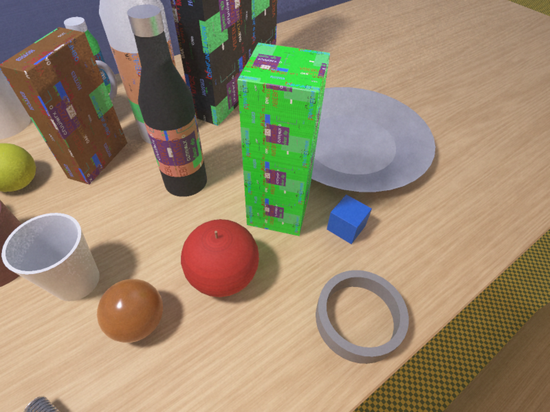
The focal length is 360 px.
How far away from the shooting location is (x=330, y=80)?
684 millimetres

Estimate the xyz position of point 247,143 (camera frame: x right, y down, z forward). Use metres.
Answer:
(-0.028, -0.062, 0.355)

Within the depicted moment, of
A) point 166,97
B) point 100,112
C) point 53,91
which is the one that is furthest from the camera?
point 100,112

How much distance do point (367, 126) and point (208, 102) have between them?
0.261m

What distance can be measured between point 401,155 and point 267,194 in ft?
0.830

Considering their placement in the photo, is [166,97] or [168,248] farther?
[168,248]

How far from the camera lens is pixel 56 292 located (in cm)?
36.9

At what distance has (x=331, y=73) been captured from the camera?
0.700m

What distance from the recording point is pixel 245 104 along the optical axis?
320 millimetres

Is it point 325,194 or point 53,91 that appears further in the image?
point 325,194

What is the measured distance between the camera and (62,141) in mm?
444

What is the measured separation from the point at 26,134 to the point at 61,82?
0.703 ft

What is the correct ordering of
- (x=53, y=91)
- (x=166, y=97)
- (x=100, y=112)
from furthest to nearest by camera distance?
(x=100, y=112)
(x=53, y=91)
(x=166, y=97)

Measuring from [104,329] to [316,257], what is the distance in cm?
23.9

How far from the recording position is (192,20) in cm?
46.7

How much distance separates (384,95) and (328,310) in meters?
0.396

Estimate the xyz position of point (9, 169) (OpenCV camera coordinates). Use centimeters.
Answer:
(-33.7, -4.7, 45.6)

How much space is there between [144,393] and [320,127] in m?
0.443

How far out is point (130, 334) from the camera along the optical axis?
0.334 m

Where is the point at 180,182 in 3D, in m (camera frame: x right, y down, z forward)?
(-0.124, -0.030, 0.472)

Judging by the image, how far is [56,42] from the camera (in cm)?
40.8

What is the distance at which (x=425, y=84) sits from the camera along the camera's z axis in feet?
2.246
